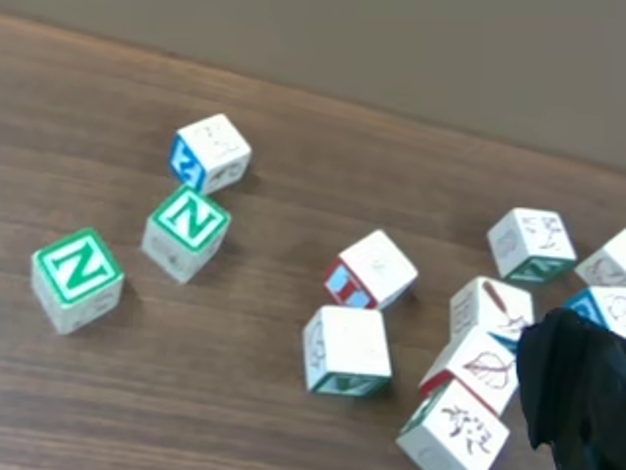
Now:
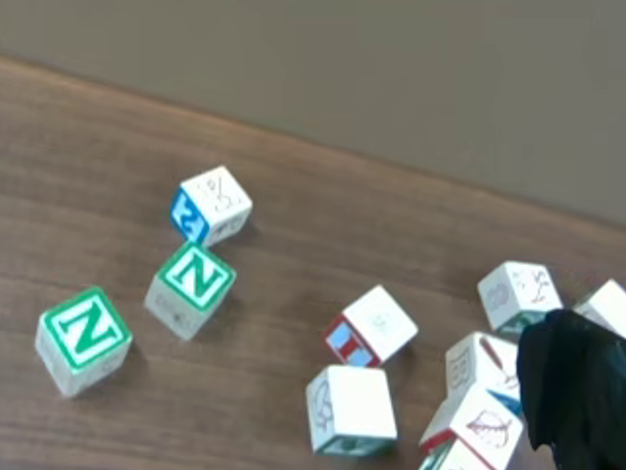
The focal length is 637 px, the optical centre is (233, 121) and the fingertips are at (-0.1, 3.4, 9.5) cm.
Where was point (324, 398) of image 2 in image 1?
[318, 337]
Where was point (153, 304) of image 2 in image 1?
[149, 247]
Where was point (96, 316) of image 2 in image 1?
[88, 255]
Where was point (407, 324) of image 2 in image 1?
[407, 267]
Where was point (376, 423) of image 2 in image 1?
[370, 362]
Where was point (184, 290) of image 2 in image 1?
[178, 232]
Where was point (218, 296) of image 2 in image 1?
[211, 238]
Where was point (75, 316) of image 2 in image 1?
[67, 254]
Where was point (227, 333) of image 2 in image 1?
[225, 277]
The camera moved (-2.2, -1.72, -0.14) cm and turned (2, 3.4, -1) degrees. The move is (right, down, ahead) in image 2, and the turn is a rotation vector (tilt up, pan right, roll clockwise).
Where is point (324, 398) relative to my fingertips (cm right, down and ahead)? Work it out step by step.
In image 1: (318, 337)
Lens distortion: small
Corrected for the turn = (318, 337) rotated by (-2, -3.4, 1) degrees = (277, 362)
Disparity in x = 277 - 324 = -47 px
Pixels from centre = 277 - 233 = 44 px
Depth = (focal length * move right - pixels from centre * move ahead) / disparity = (637 * (-2.2) - 44 * (-0.14)) / (-47) = (-1401.4 - (-6.16)) / (-47) = -1395.24 / (-47) = 29.7 cm
Right of the camera = (x - centre x) * depth / focal length = (324 - 233) * 29.7 / 637 = 4.2 cm
Down from the camera = (y - centre y) * depth / focal length = (398 - 121) * 29.7 / 637 = 12.9 cm
Offset = (right, down, depth) - fingertips = (4.2, 12.9, 29.7) - (-0.1, 3.4, 9.5) = (4.3, 9.5, 20.2) cm
Would the fingertips close on that exact spot? no
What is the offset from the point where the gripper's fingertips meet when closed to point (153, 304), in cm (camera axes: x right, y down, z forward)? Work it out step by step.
In image 1: (149, 247)
Lens distortion: small
Corrected for the turn = (149, 247) rotated by (-2, -3.4, 1) degrees = (107, 270)
Disparity in x = 107 - 153 = -46 px
Pixels from centre = 107 - 233 = -126 px
Depth = (focal length * move right - pixels from centre * move ahead) / disparity = (637 * (-2.2) - (-126) * (-0.14)) / (-46) = (-1401.4 - 17.64) / (-46) = -1419.04 / (-46) = 30.8 cm
Right of the camera = (x - centre x) * depth / focal length = (153 - 233) * 30.8 / 637 = -3.9 cm
Down from the camera = (y - centre y) * depth / focal length = (304 - 121) * 30.8 / 637 = 8.8 cm
Offset = (right, down, depth) - fingertips = (-3.9, 8.8, 30.8) - (-0.1, 3.4, 9.5) = (-3.8, 5.4, 21.3) cm
Would the fingertips close on that exact spot? no
